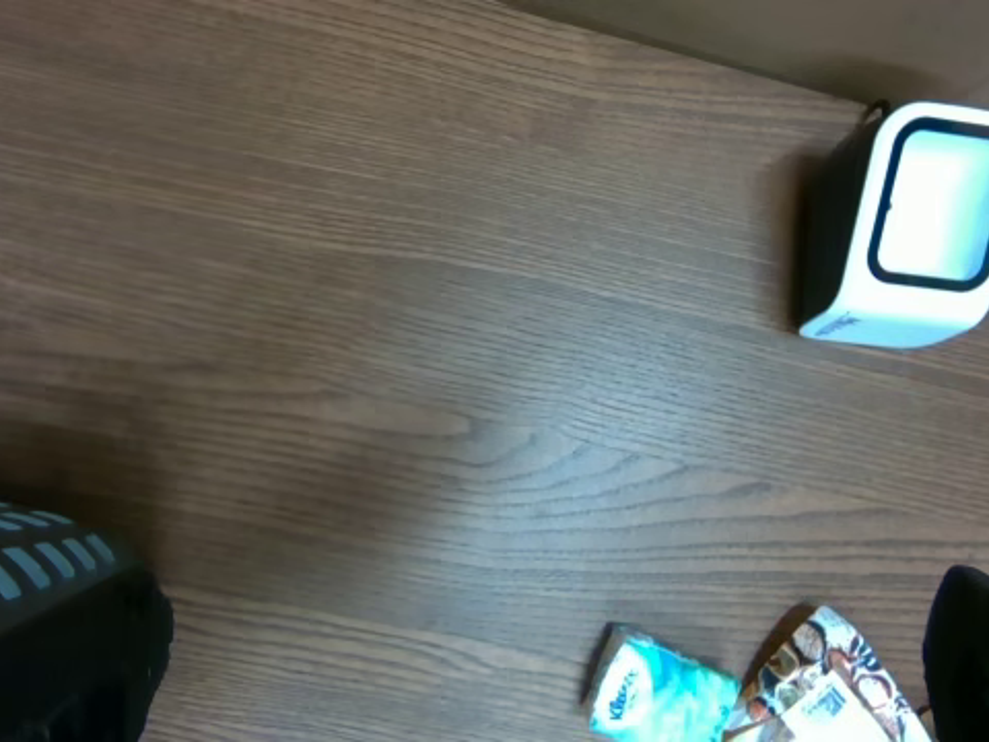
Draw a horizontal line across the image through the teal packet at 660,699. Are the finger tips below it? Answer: no
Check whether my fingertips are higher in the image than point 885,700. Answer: yes
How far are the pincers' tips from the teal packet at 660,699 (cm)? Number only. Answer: 31.0
